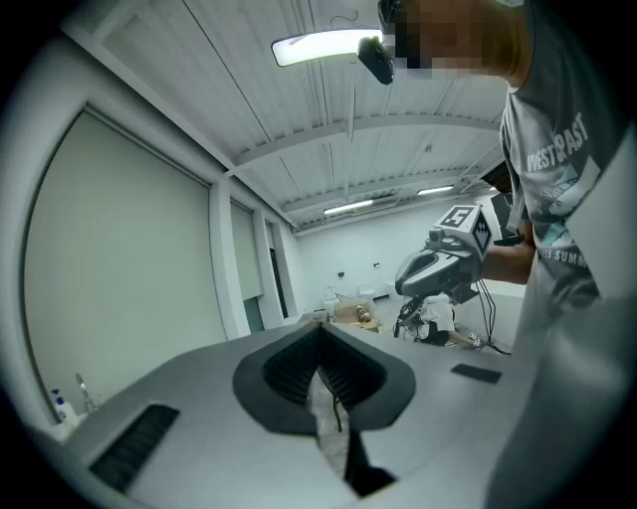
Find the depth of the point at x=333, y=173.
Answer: 233 cm.
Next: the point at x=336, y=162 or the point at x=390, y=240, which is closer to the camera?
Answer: The point at x=336, y=162.
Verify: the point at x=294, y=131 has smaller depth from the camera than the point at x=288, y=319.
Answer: Yes.
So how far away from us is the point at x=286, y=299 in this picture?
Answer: 291 cm.
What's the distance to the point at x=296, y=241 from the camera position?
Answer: 430 cm.
